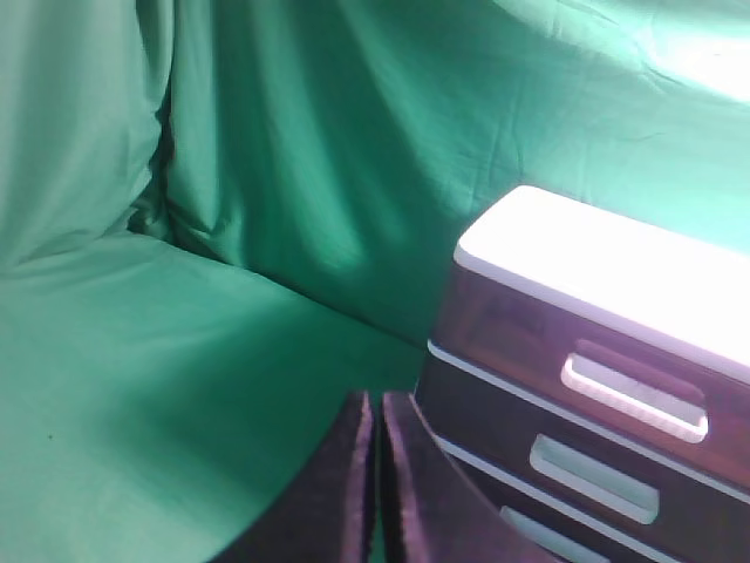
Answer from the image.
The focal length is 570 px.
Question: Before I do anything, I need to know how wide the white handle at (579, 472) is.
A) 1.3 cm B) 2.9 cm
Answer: B) 2.9 cm

